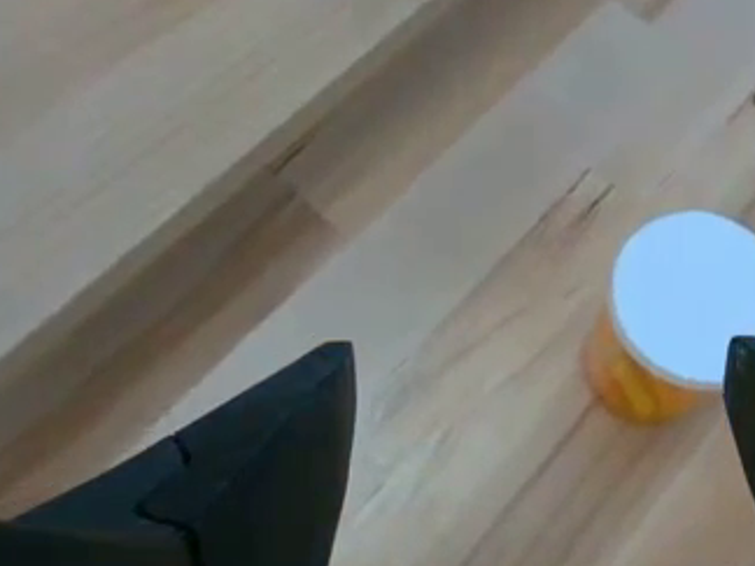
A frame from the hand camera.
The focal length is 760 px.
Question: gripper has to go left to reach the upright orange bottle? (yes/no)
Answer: no

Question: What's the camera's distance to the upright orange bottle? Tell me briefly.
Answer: The depth of the upright orange bottle is 7.2 inches.

